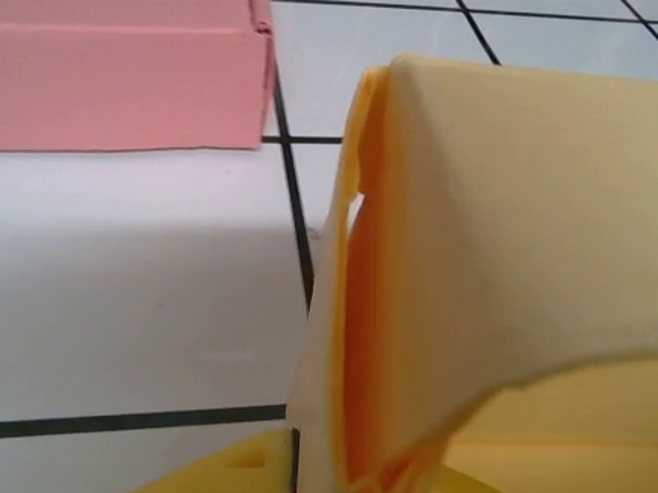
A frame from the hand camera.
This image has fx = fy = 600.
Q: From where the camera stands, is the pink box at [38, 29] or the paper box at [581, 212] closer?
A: The paper box
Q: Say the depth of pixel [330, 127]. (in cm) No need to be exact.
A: 22 centimetres
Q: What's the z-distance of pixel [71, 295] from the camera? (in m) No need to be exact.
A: 0.15 metres
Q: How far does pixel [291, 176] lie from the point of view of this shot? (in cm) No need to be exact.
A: 20 centimetres
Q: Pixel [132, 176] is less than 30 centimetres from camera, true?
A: Yes
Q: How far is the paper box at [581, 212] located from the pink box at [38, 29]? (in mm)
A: 156 millimetres
